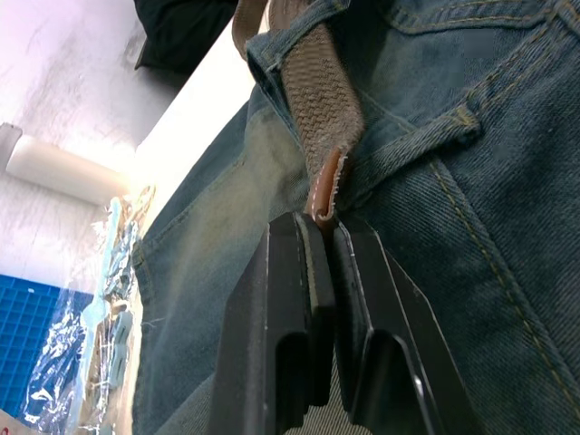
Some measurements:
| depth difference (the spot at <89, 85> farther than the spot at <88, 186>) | 146 mm |
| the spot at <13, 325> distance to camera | 404 mm |
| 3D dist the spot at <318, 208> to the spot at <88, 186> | 609 mm |
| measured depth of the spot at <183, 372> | 205 mm |
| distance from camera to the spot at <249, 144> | 232 mm |
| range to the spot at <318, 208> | 83 mm |
